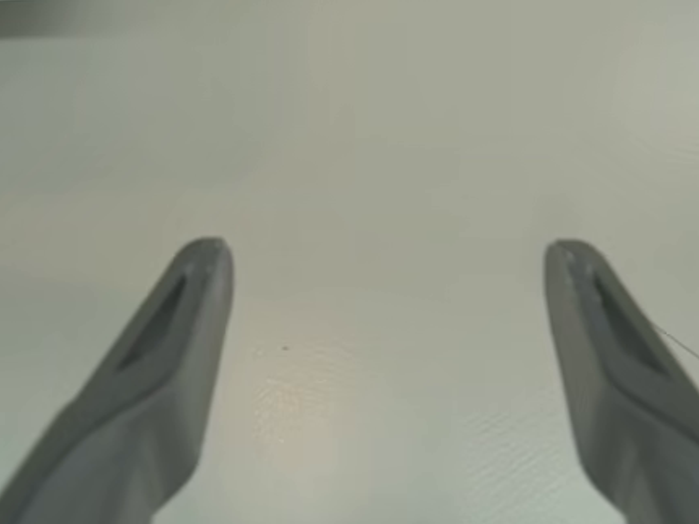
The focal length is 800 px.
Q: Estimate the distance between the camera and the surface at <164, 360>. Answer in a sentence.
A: The distance from the camera to the surface at <164, 360> is 0.086 metres.
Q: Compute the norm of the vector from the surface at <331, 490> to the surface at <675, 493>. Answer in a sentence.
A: The surface at <331, 490> and the surface at <675, 493> sit about 0.217 metres from each other.
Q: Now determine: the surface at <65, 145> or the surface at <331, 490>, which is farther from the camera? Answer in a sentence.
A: Between the surface at <65, 145> and the surface at <331, 490>, the one lying at greater depth is the surface at <65, 145>.
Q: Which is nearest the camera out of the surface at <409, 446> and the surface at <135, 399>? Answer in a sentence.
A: Measured from the camera, the closer of the surface at <409, 446> and the surface at <135, 399> is the surface at <135, 399>.
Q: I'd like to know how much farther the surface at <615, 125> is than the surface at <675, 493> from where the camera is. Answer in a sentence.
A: The extra depth of the surface at <615, 125> over the surface at <675, 493> is 0.247 metres.
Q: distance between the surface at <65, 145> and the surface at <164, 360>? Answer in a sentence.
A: distance from the surface at <65, 145> to the surface at <164, 360> is roughly 0.272 metres
